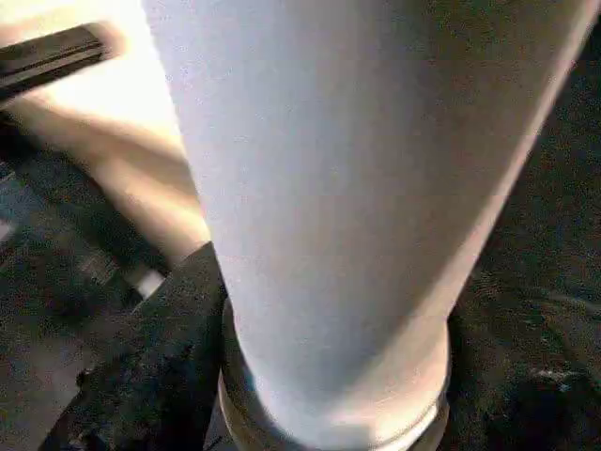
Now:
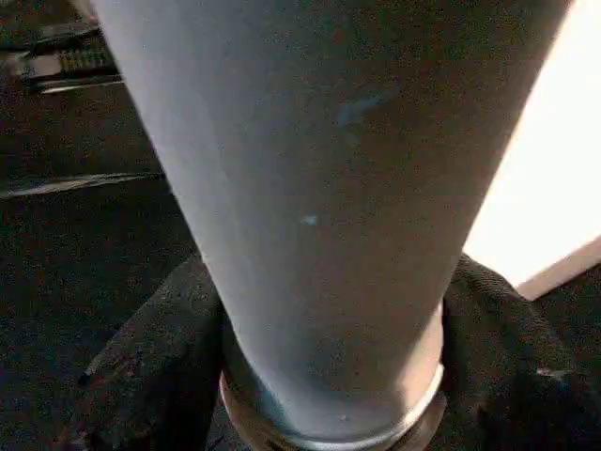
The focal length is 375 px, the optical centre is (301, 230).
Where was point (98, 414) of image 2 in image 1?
on the gripper
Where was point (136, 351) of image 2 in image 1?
on the gripper
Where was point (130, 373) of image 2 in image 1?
on the gripper
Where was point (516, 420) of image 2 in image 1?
on the gripper
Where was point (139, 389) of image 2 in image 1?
on the gripper
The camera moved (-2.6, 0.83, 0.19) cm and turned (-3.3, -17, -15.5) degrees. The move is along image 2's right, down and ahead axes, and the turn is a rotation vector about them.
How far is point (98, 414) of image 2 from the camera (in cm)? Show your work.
Same point in image 1: it moves with the camera, so can't triangulate
Depth ≈ 5.7 cm
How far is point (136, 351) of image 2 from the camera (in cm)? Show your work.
Same point in image 1: it moves with the camera, so can't triangulate
Depth ≈ 6.5 cm
